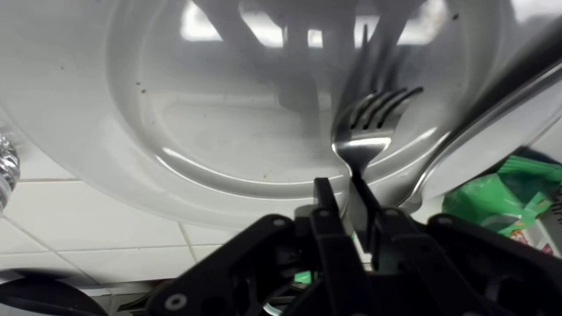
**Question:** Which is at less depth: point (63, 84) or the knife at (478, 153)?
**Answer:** Point (63, 84).

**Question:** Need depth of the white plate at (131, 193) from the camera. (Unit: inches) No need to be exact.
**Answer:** Around 6in.

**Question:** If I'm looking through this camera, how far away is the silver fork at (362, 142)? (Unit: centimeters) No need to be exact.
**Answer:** Around 15cm.

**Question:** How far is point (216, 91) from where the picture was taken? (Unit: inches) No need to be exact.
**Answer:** Around 5in.

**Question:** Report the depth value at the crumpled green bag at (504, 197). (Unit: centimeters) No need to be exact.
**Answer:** Around 20cm.

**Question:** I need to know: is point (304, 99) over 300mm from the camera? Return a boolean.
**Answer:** False

